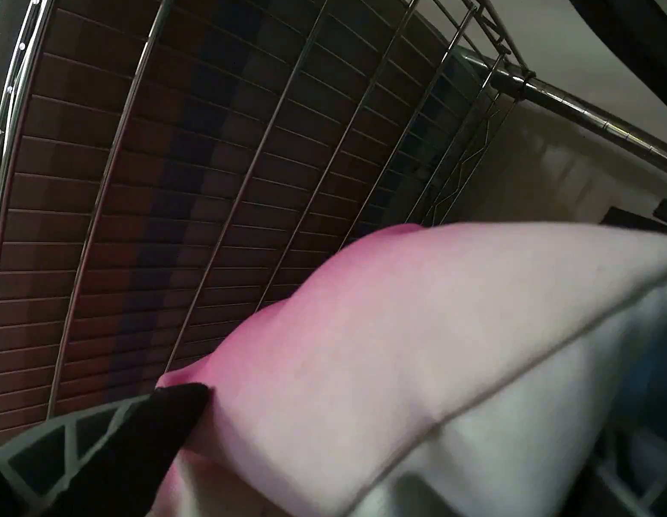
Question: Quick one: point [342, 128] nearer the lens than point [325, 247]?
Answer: Yes

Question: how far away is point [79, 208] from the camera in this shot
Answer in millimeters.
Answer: 220

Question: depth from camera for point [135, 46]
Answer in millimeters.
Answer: 194

